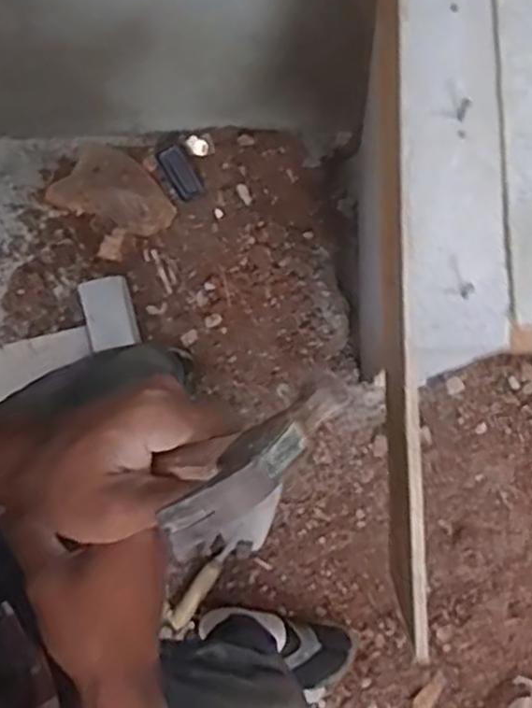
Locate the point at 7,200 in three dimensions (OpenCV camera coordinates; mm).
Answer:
(-476, -300, 1431)

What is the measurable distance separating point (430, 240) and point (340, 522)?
0.901m

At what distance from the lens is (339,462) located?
4.423ft

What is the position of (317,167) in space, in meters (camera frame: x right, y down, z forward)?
(0.103, -0.356, 1.351)

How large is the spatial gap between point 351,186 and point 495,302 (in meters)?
0.943

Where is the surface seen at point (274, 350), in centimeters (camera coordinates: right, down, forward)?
(2.5, -1.5, 137.8)

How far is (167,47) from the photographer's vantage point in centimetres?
103.3

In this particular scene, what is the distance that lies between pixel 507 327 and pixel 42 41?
0.819 metres

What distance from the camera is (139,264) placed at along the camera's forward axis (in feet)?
4.558

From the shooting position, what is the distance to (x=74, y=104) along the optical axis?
123.9 centimetres

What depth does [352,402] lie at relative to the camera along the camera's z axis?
137.4 cm

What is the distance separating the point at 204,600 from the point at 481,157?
1026mm

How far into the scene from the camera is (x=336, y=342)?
1.387 meters

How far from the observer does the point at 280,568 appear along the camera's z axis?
135.9 centimetres

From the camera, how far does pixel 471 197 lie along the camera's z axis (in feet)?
1.720

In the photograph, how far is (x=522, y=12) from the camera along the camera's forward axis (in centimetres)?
52.1
